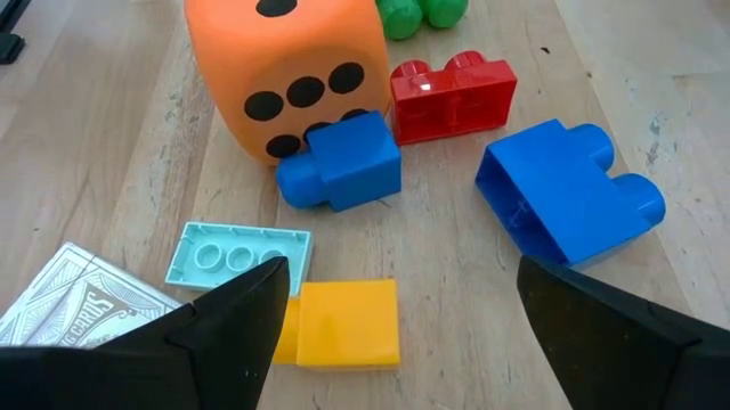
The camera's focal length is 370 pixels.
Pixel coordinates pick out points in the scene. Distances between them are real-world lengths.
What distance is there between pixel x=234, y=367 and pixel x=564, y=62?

0.251 m

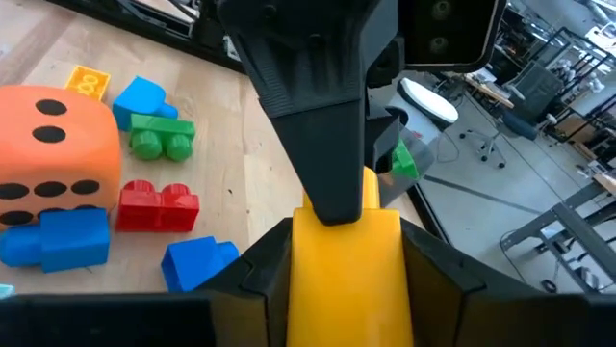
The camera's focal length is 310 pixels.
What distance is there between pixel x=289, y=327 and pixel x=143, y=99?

0.332 m

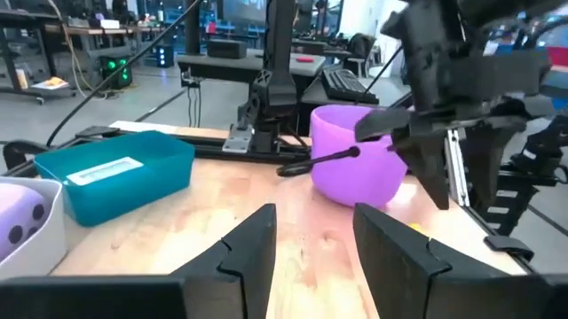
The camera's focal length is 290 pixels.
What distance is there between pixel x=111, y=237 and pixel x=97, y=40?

5.153 m

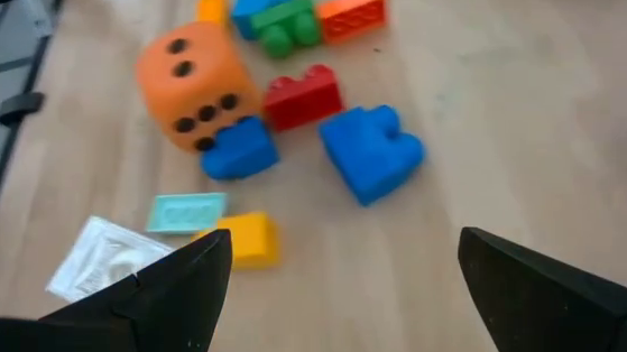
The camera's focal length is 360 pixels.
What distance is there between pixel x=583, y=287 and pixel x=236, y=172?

0.259 m

